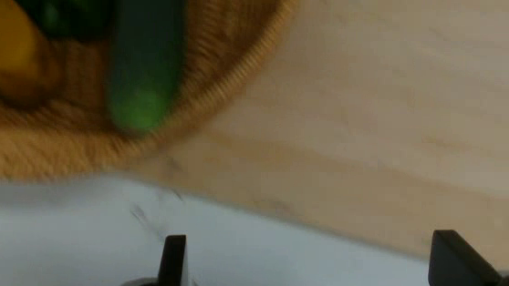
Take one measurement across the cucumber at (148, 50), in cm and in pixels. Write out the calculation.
Real span ≈ 3.9 cm
Endpoints: (112, 47), (183, 53)
Span in pixels = √((183 − 112)² + (53 − 47)²) = 71 px
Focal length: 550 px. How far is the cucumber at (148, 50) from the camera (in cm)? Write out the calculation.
Depth = focal length × real span ÷ span in pixels = 550 × 3.9 ÷ 71 = 30.2 cm
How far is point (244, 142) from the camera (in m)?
0.358
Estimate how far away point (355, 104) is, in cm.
35.7
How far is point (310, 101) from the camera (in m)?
0.360
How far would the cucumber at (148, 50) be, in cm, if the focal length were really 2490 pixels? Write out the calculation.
Depth = focal length × real span ÷ span in pixels = 2490 × 3.9 ÷ 71 = 136.8 cm
